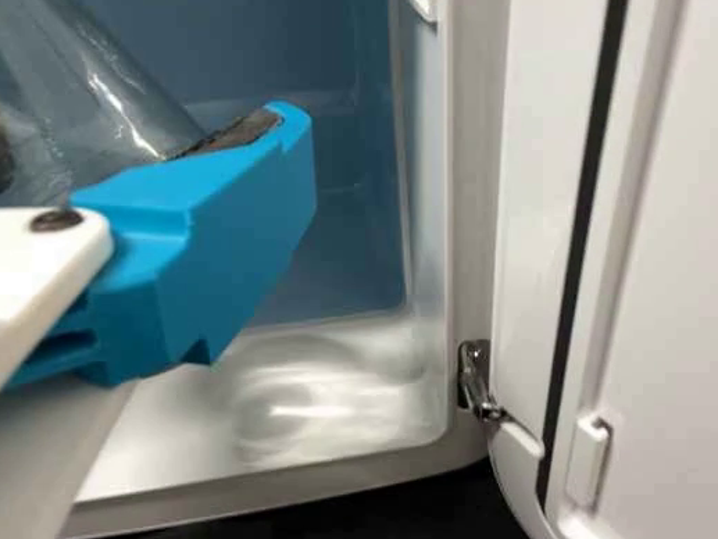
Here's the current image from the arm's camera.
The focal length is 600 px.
- Which is nearer to the camera, would you say: point (x=674, y=377) or point (x=272, y=527)? Reply in plain English.
- Point (x=674, y=377) is in front.
- Checking: how far is point (x=590, y=279) from my camera right now (centimeters)? Reply in plain English.
- That's 15.0 cm.
- Estimate the true distance between point (x=488, y=417) and point (x=147, y=21). Report lengths in centimeters. Reply in plain English.
- About 27.2 cm, straight-line.
- distance from point (x=335, y=399) to point (x=272, y=527) (centimeters)? Reply in plain English.
- Approximately 5.5 cm.
- How much is the distance from point (x=590, y=279) to point (x=674, y=377) (centimeters)? Reply in plain English.
- I get 3.0 cm.
- Distance of point (x=588, y=228) from the lens (centimeters)? Reply in plain English.
- Depth: 14.5 cm.
